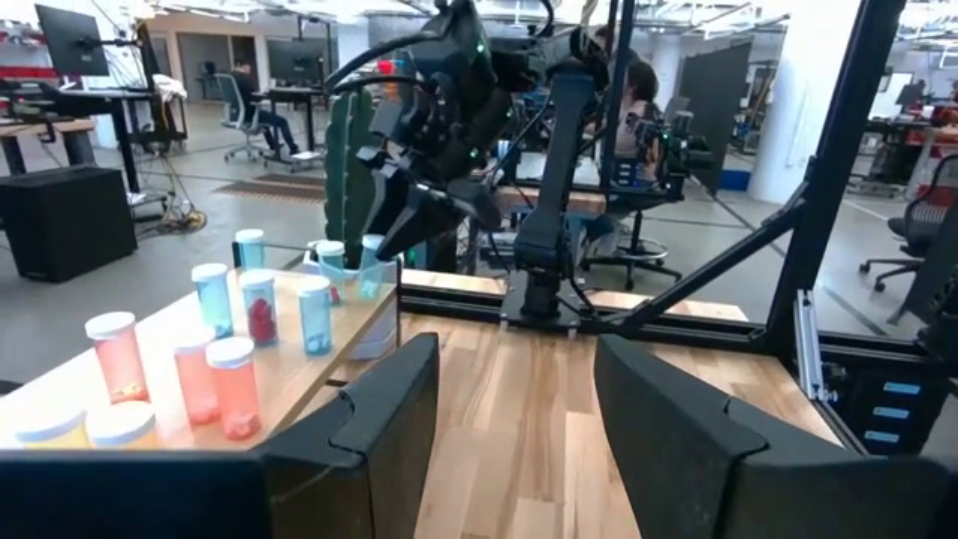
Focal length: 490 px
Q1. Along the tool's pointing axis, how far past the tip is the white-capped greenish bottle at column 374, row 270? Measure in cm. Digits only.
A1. 38.0

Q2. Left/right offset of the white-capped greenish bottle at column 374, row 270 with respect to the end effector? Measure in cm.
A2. left: 12.3

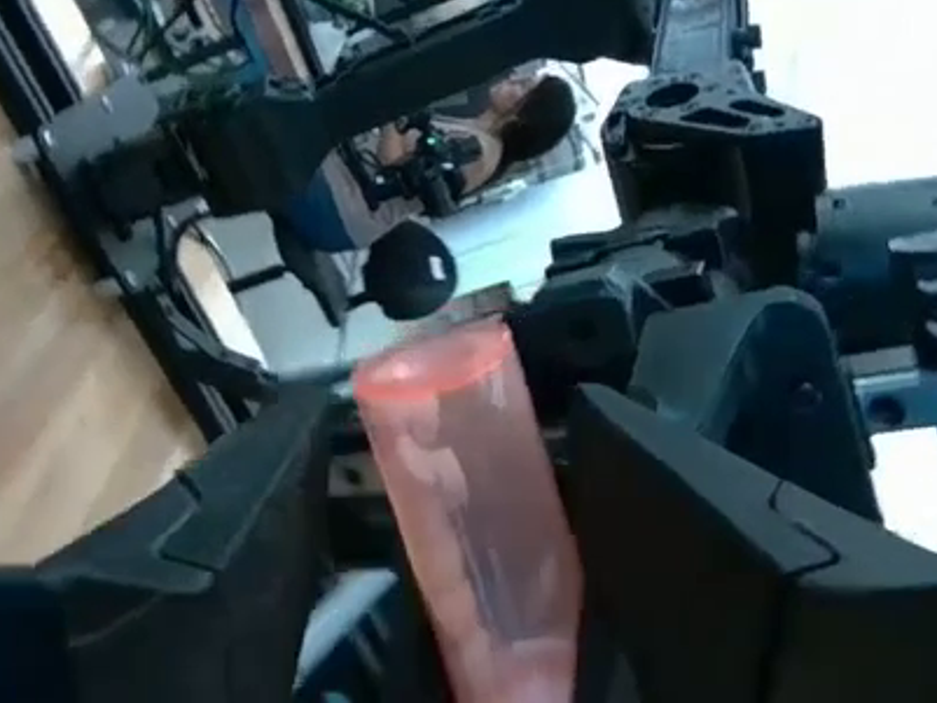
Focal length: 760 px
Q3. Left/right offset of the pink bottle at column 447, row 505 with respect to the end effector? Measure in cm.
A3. left: 0.3

